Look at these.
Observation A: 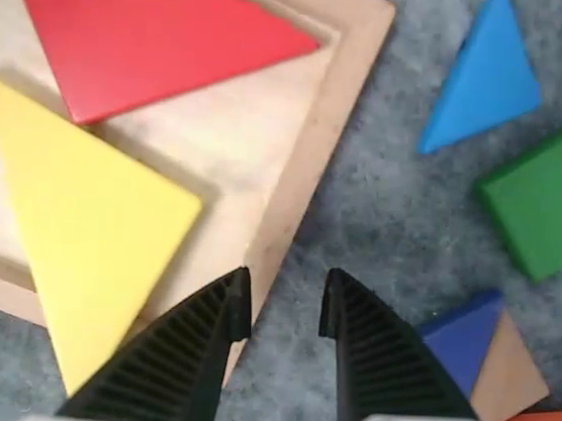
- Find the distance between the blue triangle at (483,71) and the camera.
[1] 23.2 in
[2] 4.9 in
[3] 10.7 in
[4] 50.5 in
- [2] 4.9 in
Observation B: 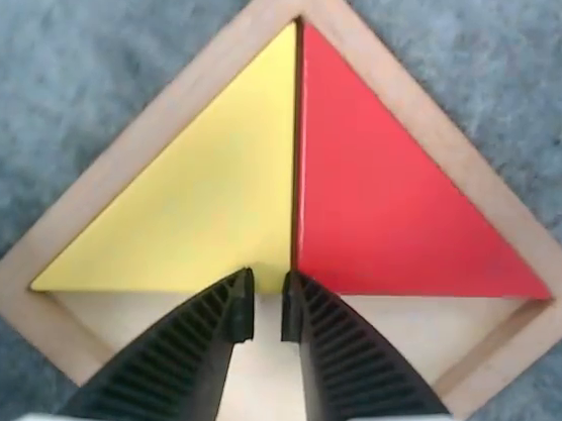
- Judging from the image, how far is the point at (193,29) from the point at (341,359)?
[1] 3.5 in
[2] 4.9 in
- [1] 3.5 in
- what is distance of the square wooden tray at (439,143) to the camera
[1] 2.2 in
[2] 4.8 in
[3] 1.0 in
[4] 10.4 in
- [2] 4.8 in
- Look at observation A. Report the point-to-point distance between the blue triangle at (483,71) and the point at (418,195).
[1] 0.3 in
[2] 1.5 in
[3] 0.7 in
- [2] 1.5 in
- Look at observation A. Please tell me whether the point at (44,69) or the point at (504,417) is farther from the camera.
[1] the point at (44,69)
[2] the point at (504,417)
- [2] the point at (504,417)
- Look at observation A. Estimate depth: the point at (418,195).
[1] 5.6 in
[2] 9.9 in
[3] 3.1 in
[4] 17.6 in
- [1] 5.6 in
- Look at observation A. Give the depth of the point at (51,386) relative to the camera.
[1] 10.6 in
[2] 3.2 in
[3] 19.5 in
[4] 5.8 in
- [4] 5.8 in
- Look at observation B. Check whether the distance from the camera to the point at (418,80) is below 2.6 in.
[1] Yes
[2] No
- [2] No
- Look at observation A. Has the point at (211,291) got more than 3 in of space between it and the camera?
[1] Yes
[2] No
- [1] Yes
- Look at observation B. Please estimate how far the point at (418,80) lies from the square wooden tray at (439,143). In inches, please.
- 0.7 in.
